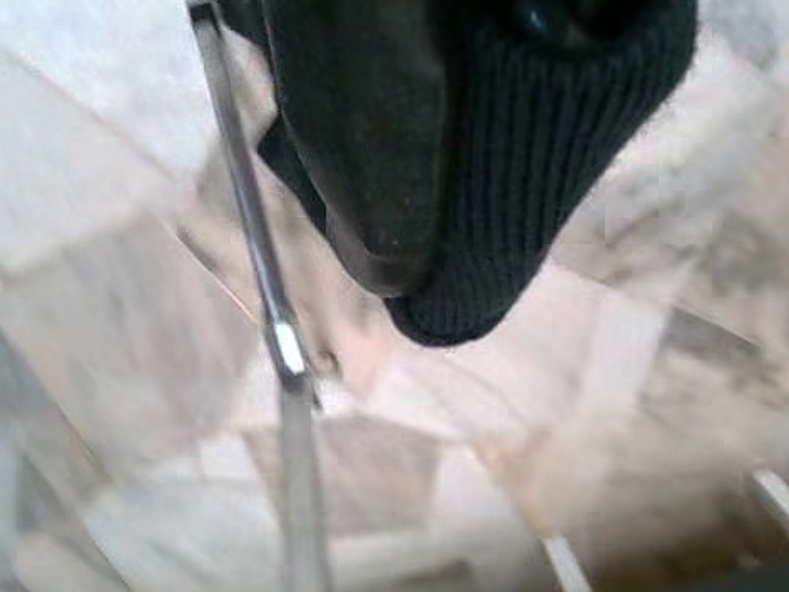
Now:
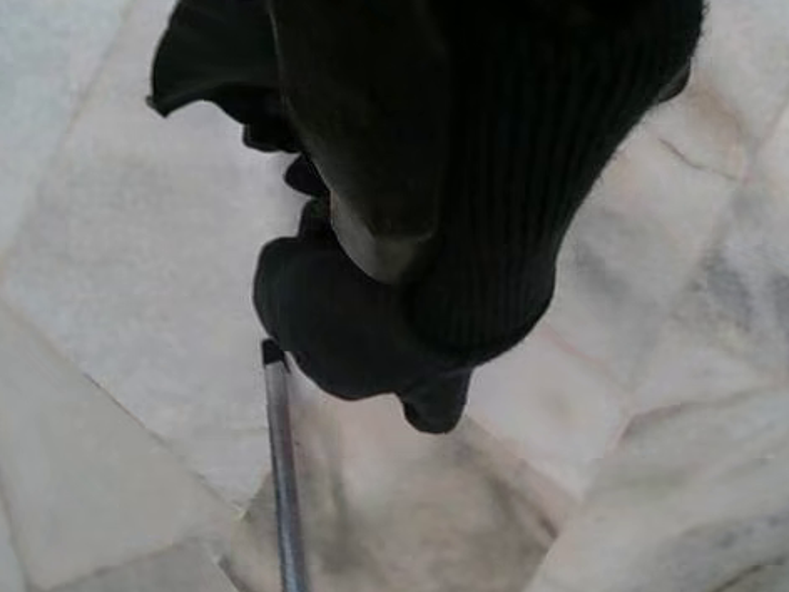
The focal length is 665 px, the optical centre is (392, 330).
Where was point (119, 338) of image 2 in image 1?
[33, 5]
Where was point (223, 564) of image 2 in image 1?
[181, 235]
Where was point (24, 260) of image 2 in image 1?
out of view
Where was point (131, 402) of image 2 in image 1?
[61, 78]
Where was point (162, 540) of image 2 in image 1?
[120, 218]
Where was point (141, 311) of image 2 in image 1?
out of view
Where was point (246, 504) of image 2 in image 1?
[196, 177]
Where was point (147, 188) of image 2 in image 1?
out of view
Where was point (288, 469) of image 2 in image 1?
[235, 124]
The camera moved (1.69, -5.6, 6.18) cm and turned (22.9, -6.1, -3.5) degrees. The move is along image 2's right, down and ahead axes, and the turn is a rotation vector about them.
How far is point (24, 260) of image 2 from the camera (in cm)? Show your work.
Match in image 1: out of view, so can't triangulate
Depth by eye ~ 60.9 cm
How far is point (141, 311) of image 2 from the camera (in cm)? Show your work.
Match in image 1: out of view, so can't triangulate
Depth by eye ~ 62.2 cm
